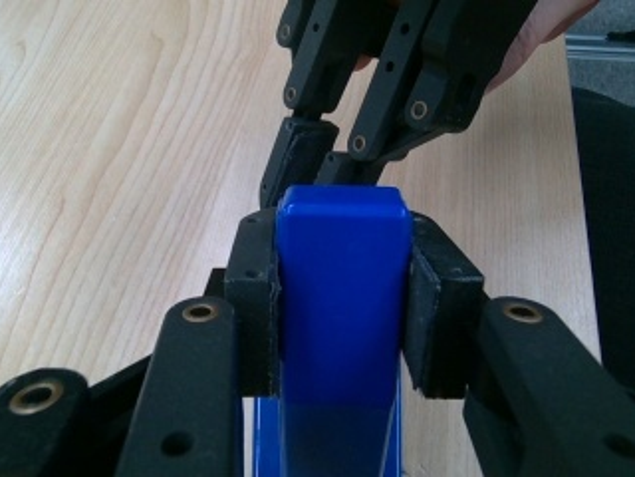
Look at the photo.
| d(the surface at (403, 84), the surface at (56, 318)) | 18 centimetres. |
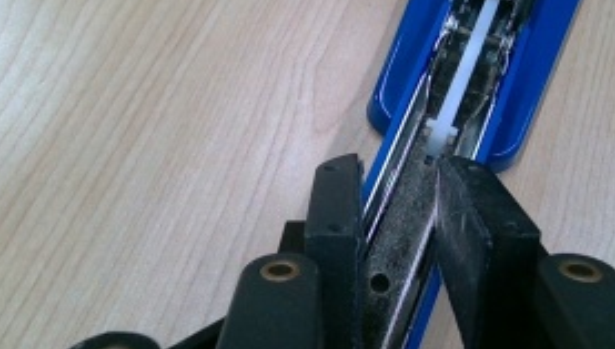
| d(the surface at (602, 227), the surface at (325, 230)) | 11 centimetres. |
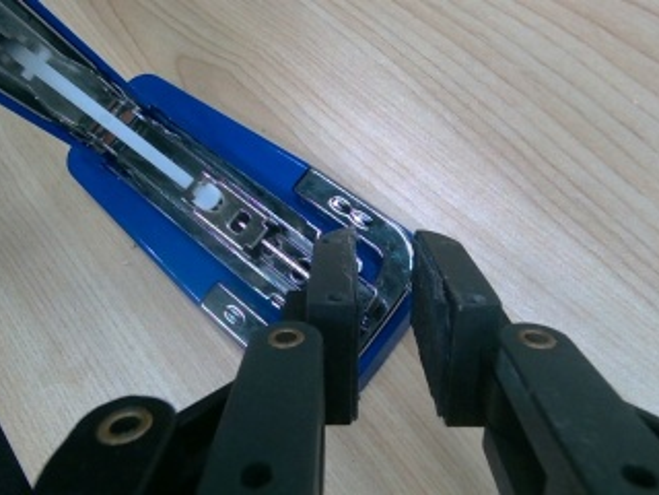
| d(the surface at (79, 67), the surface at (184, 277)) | 7 centimetres. |
